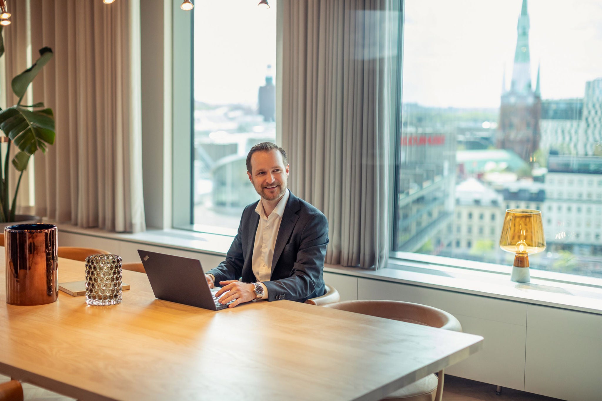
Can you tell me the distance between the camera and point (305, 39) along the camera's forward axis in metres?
3.47

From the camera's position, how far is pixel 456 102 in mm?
3383

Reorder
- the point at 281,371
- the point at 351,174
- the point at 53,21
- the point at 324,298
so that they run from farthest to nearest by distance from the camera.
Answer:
the point at 53,21 > the point at 351,174 > the point at 324,298 > the point at 281,371

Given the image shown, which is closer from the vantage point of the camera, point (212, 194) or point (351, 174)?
point (351, 174)

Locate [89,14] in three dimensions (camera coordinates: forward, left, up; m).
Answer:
(4.42, 1.69, 1.49)

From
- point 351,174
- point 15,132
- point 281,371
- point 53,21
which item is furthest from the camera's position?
point 53,21

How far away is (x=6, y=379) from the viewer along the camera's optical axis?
9.84 feet

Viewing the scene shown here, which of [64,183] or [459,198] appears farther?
[64,183]

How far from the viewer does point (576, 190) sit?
307 centimetres

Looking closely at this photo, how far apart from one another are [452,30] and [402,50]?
1.05 ft

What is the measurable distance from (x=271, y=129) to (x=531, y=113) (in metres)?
1.91

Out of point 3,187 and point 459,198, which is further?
point 3,187

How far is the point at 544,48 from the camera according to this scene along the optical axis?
310cm

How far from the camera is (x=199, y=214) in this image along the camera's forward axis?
471cm

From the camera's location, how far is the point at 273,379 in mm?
1246

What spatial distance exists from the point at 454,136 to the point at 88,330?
8.18 feet

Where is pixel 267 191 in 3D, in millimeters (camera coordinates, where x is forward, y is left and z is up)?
(2404, 147, 38)

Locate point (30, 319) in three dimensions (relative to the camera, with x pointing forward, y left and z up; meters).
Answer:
(1.71, 0.84, -0.37)

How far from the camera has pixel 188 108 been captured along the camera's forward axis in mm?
4582

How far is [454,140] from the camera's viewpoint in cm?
339

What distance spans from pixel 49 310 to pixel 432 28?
2.72 meters

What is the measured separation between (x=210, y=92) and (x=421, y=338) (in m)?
3.47

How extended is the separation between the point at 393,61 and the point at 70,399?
8.95ft
